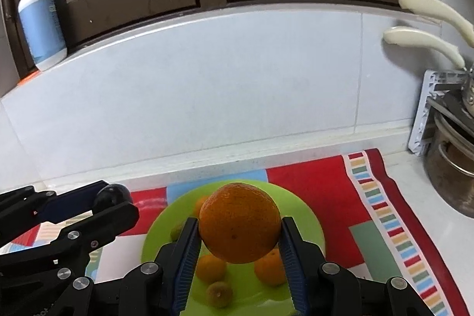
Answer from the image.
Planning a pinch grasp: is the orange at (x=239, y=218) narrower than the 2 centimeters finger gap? No
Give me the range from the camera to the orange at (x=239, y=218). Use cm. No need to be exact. About 10 centimeters
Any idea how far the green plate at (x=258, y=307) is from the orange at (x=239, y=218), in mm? About 163 millimeters
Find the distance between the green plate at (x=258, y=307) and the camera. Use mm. About 205 millimeters
